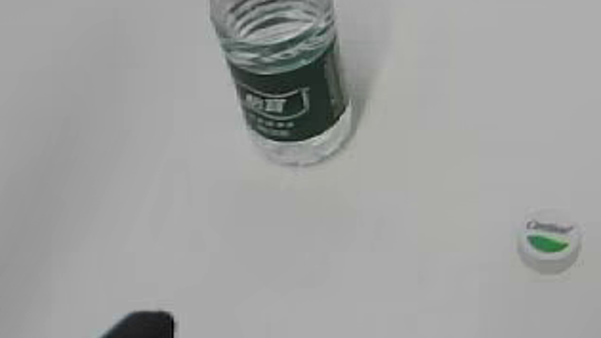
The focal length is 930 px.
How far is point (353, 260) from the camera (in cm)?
49.1
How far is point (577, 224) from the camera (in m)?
0.497
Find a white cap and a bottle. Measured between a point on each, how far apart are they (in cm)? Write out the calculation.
White cap: at (552, 239), depth ≈ 47.8 cm
Bottle: at (271, 0), depth ≈ 44.7 cm
Gap across the image ≈ 18.0 cm
Depth gap = 47.8 − 44.7 = 3.1 cm
Straight-line distance = √(gap across the image² + depth gap²) = √(18.0² + 3.1²) = 18.3 cm
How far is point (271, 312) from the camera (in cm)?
47.4
